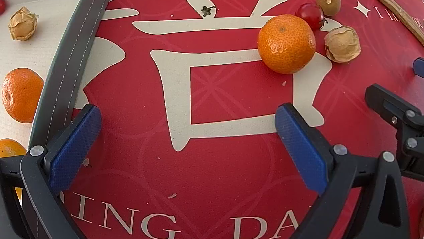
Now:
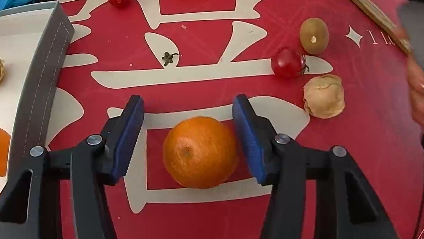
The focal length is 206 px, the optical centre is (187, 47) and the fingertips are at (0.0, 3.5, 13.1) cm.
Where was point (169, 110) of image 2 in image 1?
[210, 51]
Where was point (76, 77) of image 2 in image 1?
[116, 27]
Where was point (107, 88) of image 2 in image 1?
[149, 34]
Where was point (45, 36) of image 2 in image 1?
out of view
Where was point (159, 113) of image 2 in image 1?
[202, 53]
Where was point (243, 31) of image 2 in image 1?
out of view
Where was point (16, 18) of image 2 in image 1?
out of view
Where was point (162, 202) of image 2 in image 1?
[206, 137]
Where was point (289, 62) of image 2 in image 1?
[311, 15]
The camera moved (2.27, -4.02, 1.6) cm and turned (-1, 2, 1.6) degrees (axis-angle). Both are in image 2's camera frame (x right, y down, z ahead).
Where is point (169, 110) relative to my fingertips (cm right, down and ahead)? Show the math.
Same point in image 1: (210, 51)
Lens distortion: small
Corrected for the turn = (210, 51) rotated by (1, -2, -1.6) degrees = (203, 47)
Shift in y = 47 - 110 = -63 px
Pixels from centre = 47 - 47 = 0 px
Depth = (focal length · move down - pixels from centre · move ahead) / shift = (206 · (-4.02) - 0 · 1.6) / (-63) = (-828.12 - 0) / (-63) = -828.12 / (-63) = 13.1 cm
Right of the camera ≈ -1.2 cm
Down from the camera ≈ 4.2 cm
From the fingertips = (right, down, depth) - fingertips = (-1.2, 4.2, 13.1) - (0.0, 3.5, 13.1) = (-1.2, 0.7, 0.0) cm
If I closed now, would that point be between the fingertips? yes
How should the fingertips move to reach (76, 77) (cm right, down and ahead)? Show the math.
Same point in image 1: (116, 27)
Lens distortion: too large to triangulate
Estimated depth ≈ 14.0 cm
Right of the camera ≈ -8.5 cm
Down from the camera ≈ 2.3 cm
From the fingertips = (right, down, depth) - fingertips = (-8.5, 2.3, 14.0) - (0.0, 3.5, 13.1) = (-8.5, -1.2, 0.9) cm
If I closed now, would that point be between the fingertips? no
